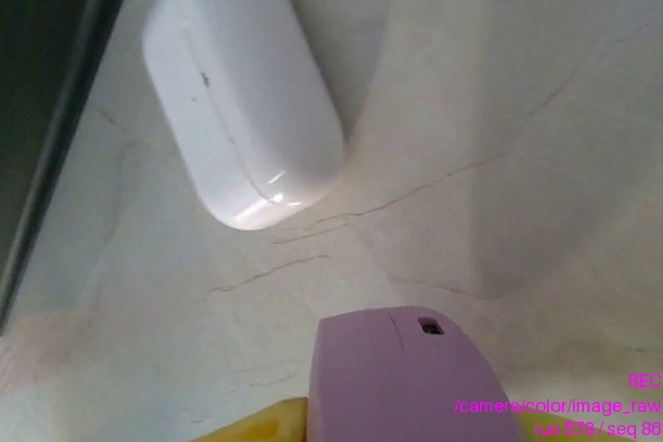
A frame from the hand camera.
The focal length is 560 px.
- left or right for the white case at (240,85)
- left
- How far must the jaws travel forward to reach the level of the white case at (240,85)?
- Around 42mm to go.
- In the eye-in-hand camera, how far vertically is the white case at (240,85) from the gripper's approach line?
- About 48mm up.
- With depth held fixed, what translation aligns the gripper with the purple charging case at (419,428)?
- Shift it 1mm right and 19mm up.
